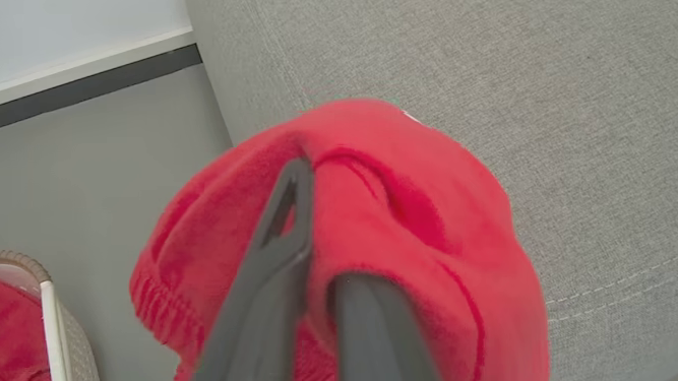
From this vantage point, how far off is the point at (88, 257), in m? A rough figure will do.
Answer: The camera is 0.54 m from the point at (88, 257).
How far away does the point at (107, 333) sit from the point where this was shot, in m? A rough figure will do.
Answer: 0.50 m.
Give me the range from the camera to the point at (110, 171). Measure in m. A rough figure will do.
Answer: It's roughly 0.59 m from the lens.
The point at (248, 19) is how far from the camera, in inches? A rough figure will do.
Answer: It's 12 in away.
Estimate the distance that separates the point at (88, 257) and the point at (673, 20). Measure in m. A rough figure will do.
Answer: 0.55 m
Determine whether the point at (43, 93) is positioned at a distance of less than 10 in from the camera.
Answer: no
